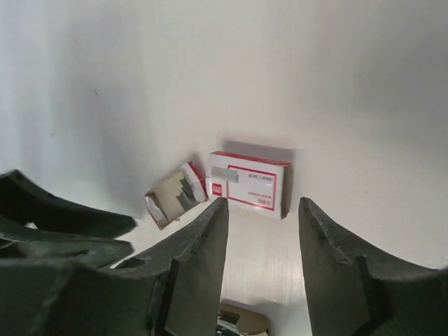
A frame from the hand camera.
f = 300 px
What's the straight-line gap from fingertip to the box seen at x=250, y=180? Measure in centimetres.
Close to 7.1 centimetres.
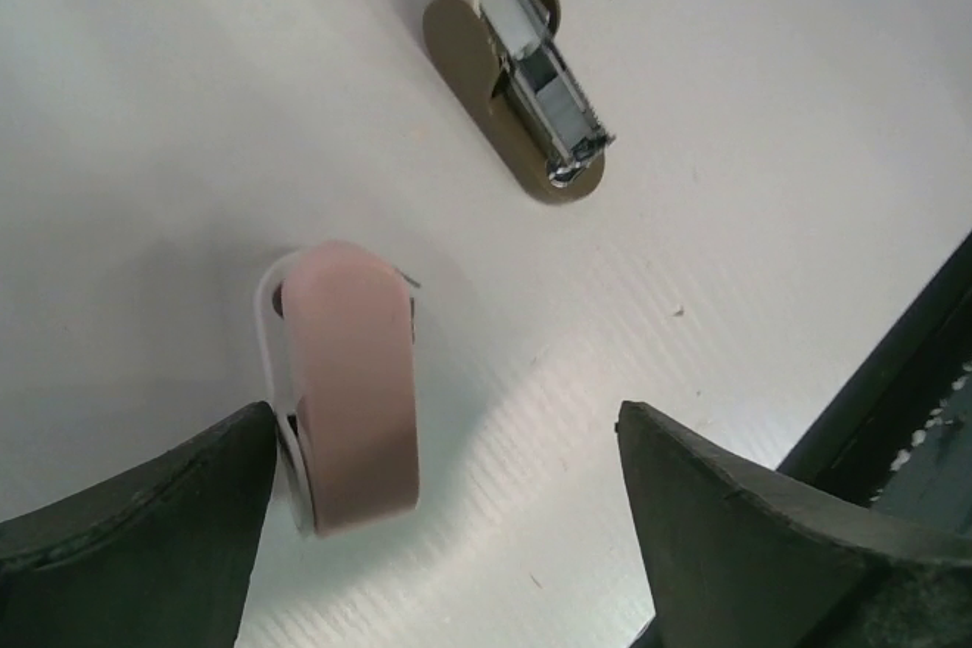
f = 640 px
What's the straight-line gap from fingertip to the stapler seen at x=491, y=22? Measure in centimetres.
Close to 9.8 centimetres.
